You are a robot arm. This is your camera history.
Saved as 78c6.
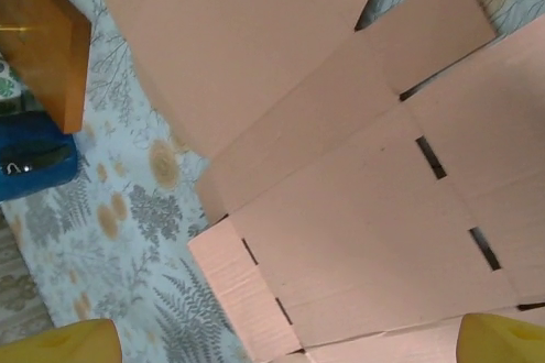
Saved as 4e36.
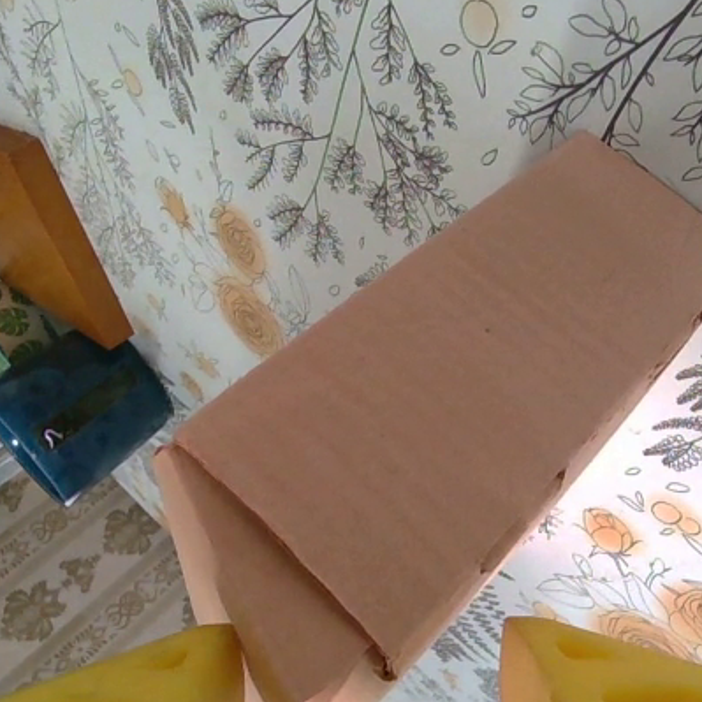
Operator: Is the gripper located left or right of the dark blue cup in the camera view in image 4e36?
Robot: right
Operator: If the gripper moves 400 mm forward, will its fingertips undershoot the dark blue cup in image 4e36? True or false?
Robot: false
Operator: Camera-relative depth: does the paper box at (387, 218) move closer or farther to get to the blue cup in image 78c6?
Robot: farther
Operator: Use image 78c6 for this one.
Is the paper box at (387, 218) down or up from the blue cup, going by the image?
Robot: down
